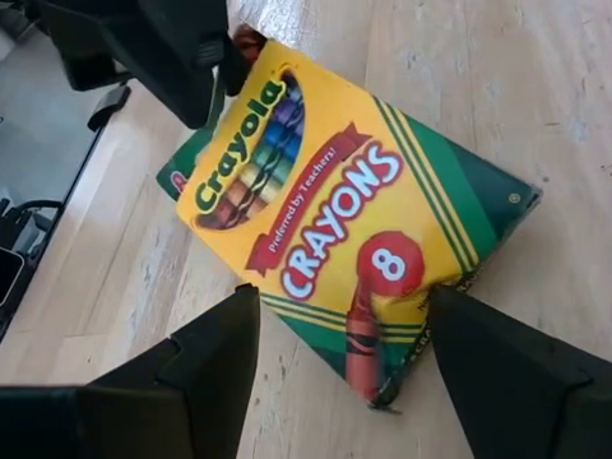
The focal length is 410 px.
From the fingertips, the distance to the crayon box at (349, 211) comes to 0.03 meters.
